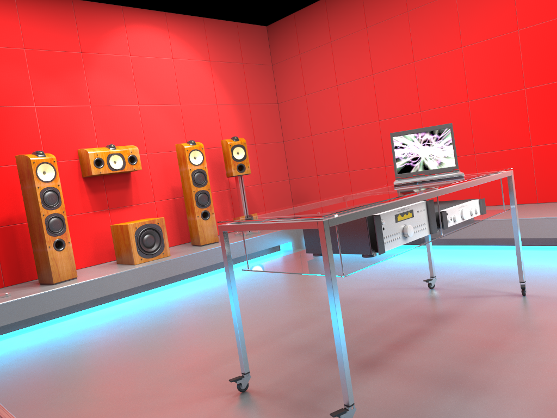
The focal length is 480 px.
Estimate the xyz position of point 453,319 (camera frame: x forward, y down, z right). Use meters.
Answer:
(2.39, 0.55, 0.87)

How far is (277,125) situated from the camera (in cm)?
627

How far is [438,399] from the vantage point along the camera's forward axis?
1647 millimetres

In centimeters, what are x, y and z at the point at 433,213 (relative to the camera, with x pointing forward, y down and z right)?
(202, 2, 65)

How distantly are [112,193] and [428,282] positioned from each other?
10.3 ft

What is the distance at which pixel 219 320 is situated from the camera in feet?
9.78

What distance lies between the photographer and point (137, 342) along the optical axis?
2.80 metres

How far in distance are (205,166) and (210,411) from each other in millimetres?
3265

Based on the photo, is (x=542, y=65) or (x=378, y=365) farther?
(x=542, y=65)

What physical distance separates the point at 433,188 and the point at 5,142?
364cm

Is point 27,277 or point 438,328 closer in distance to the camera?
point 438,328

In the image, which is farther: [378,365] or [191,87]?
[191,87]

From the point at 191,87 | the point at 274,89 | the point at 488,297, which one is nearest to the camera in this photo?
the point at 488,297

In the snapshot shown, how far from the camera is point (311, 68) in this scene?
19.0 feet

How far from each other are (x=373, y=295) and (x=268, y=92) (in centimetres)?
383

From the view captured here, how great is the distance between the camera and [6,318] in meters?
3.31

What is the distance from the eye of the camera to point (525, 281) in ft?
8.52

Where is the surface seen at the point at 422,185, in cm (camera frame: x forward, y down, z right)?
(217, -10, 65)

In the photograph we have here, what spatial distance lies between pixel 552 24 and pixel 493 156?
1.16m

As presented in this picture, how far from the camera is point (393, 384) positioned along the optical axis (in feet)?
5.91

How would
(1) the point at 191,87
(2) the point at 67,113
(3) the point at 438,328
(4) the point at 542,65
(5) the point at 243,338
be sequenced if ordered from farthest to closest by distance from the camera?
(1) the point at 191,87, (2) the point at 67,113, (4) the point at 542,65, (3) the point at 438,328, (5) the point at 243,338

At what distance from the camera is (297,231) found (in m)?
5.28

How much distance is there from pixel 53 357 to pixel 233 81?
394cm
